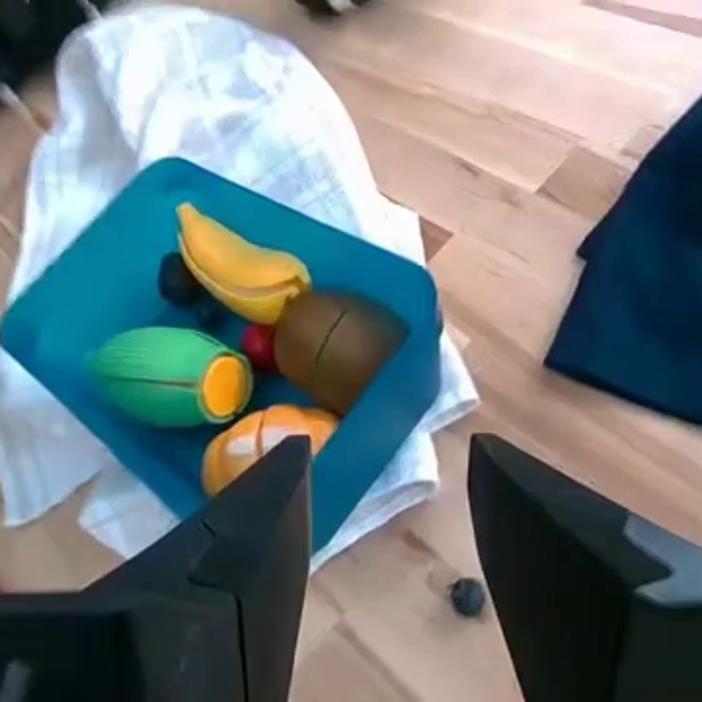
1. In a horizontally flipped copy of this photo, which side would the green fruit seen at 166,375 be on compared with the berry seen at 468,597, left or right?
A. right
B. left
A
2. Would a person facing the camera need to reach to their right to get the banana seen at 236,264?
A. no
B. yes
B
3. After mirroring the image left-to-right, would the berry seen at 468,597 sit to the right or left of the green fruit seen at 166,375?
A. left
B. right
A
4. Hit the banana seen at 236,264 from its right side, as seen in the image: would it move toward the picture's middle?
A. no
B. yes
A
